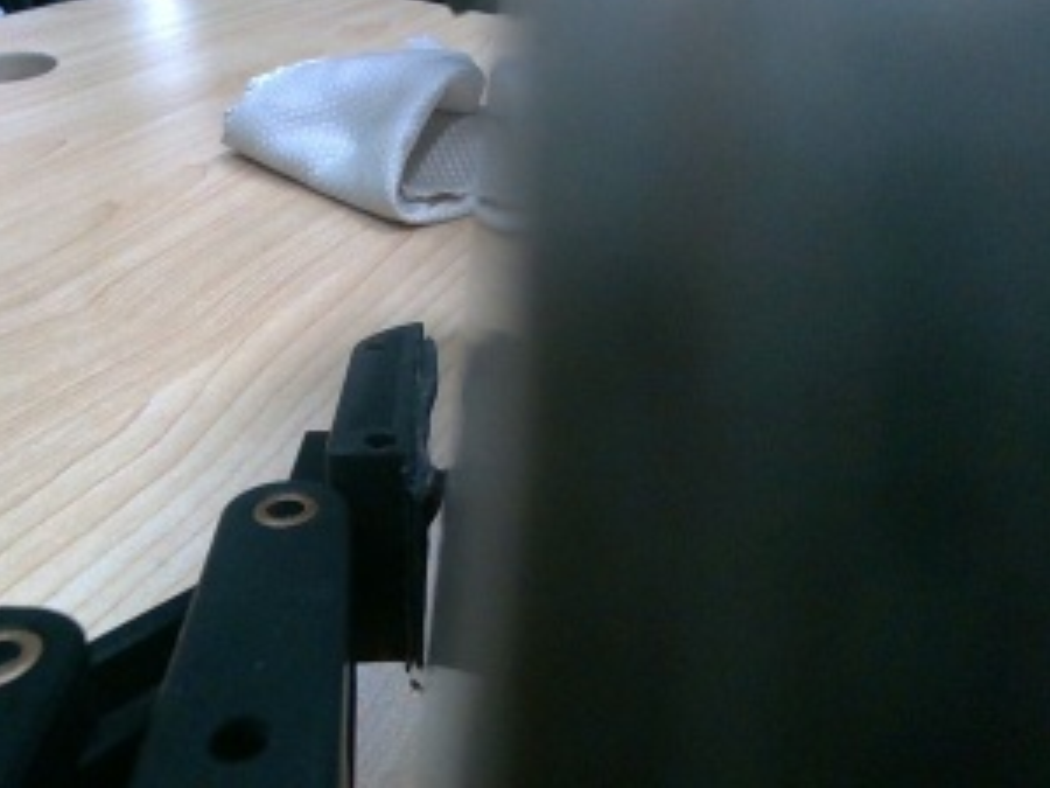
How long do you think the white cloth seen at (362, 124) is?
I'd put the white cloth seen at (362, 124) at 9.9 cm.
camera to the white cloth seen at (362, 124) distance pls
Looks like 27.3 cm.
